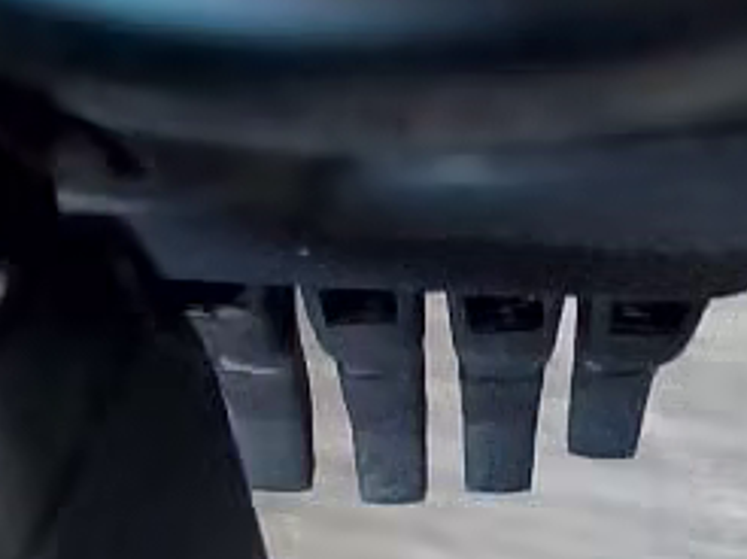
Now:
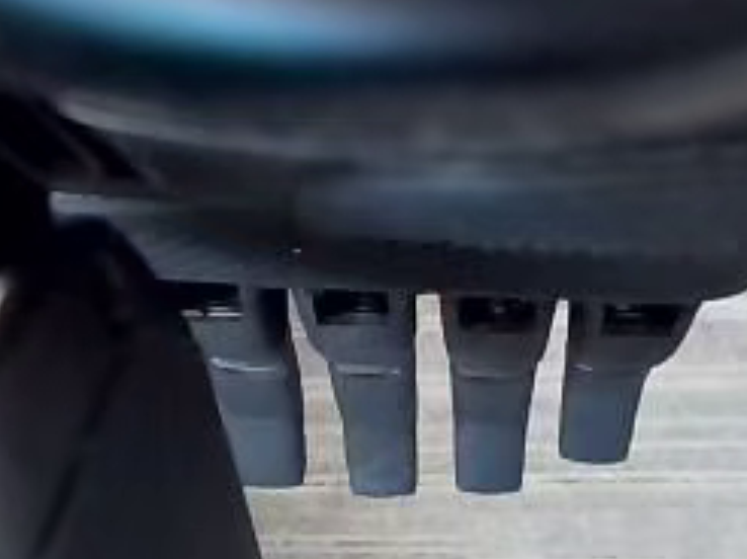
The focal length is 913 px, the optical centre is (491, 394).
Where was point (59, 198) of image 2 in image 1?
on the gripper
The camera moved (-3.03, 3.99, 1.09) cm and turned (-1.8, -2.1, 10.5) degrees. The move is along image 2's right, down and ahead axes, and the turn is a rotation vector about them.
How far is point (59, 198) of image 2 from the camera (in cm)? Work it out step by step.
Same point in image 1: it moves with the camera, so can't triangulate
Estimated depth: about 5.9 cm
